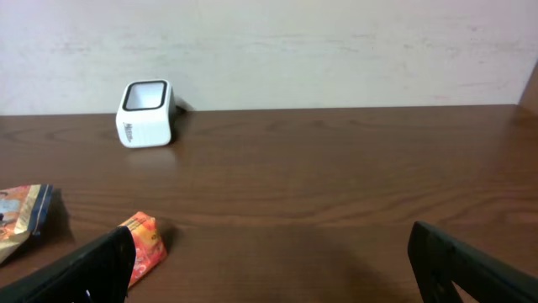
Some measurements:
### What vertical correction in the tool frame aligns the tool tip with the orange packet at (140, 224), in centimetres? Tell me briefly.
Move 9.8 centimetres down.

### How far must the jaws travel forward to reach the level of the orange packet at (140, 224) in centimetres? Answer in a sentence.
The remaining forward travel before the fingers are even with the orange packet at (140, 224) is 13.0 centimetres.

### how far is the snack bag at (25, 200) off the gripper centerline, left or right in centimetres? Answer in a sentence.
Compared with the fingertips, the snack bag at (25, 200) sits off to the side by 27.5 centimetres left.

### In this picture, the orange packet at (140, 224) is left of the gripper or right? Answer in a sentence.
To reach the orange packet at (140, 224), the hand has to go left.

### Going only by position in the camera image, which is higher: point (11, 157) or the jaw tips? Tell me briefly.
Point (11, 157) is higher in the camera image.

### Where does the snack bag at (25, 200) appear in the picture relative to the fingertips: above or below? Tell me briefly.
In the picture, the snack bag at (25, 200) is above the fingertips.

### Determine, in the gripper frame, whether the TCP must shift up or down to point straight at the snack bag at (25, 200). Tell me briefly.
Go down.

